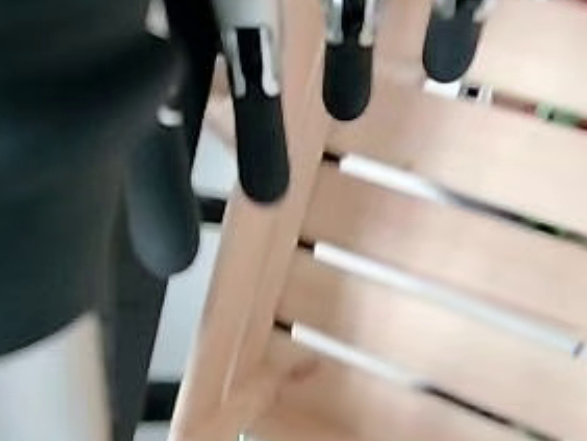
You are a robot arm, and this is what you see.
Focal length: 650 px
Looking at this photo, what's the depth of the spot at (x=327, y=157)?
49.6 centimetres
Looking at this photo, what's the depth of the spot at (x=519, y=28)?
46.0 centimetres
Looking at this photo, what's the depth of the spot at (x=513, y=290)?
47.4 centimetres
Looking at this photo, what's the depth of the spot at (x=446, y=250)?
48.2 centimetres
Looking at this photo, what's the depth of the spot at (x=461, y=304)?
48.2 centimetres
Looking at this photo, what's the depth of the spot at (x=105, y=171)?
6.4 centimetres
